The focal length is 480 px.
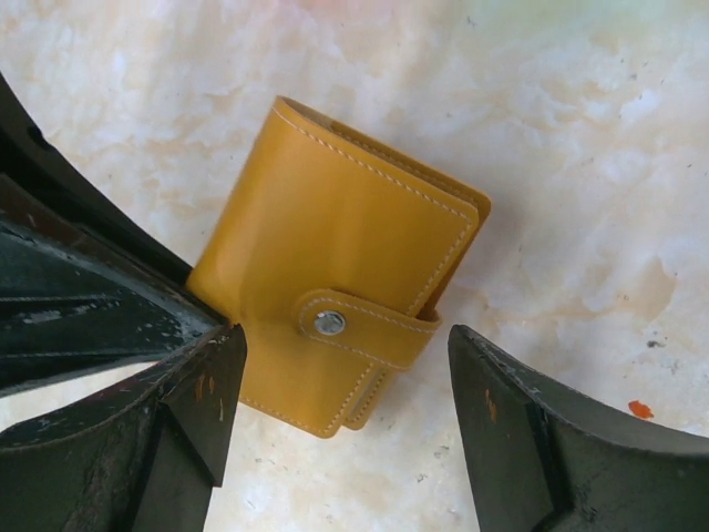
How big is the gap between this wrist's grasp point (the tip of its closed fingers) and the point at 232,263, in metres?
0.041

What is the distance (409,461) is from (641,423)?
123 mm

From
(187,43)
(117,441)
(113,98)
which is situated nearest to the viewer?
(117,441)

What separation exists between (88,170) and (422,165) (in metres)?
0.233

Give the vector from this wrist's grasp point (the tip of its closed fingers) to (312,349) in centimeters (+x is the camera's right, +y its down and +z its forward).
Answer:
(-1.0, 0.7, 1.2)

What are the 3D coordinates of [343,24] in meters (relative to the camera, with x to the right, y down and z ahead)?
(-0.005, -0.114, 0.226)

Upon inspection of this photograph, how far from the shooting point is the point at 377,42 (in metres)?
0.216

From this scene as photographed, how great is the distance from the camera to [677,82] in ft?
0.534

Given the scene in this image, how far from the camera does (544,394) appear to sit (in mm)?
91

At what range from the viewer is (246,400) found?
0.174 m

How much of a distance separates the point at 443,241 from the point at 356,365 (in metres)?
0.052

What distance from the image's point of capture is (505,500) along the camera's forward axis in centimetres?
9.5

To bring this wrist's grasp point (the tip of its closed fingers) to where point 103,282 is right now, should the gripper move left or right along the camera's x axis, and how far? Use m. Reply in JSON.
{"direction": "left", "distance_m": 0.068}

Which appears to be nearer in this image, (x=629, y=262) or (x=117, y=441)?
(x=117, y=441)

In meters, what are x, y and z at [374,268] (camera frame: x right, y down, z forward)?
(0.006, 0.001, 0.147)

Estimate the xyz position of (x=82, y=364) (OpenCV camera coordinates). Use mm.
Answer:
(-85, 31, 148)

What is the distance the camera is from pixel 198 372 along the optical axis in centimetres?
10.5

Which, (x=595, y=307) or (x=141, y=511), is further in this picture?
(x=595, y=307)

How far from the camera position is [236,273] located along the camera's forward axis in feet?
0.498

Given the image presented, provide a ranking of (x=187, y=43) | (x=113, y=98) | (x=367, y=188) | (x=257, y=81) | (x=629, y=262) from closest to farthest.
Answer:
(x=367, y=188) → (x=629, y=262) → (x=257, y=81) → (x=187, y=43) → (x=113, y=98)

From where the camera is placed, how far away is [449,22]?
7.98 inches

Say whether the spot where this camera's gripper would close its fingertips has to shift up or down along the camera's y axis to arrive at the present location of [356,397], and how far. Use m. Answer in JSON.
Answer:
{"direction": "down", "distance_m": 0.025}

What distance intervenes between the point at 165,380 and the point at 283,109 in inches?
3.23

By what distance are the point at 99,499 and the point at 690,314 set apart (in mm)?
169

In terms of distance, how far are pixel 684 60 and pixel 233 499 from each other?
25.2 cm

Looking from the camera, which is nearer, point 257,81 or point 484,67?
point 484,67

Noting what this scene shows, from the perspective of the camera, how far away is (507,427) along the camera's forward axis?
93 mm
